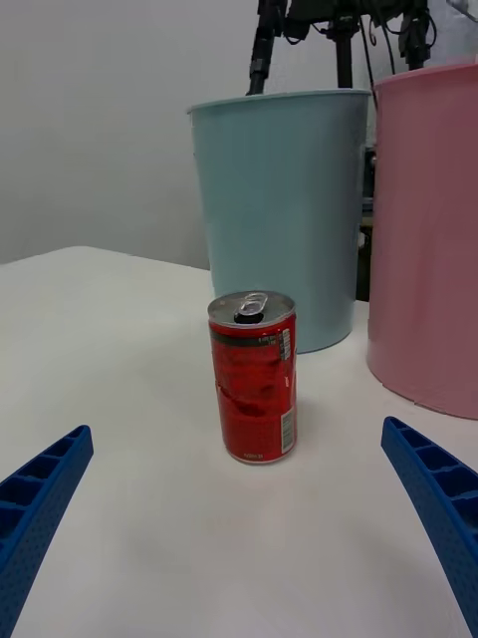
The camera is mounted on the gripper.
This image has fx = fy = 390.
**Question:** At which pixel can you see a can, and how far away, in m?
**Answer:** 252,375, 0.22 meters

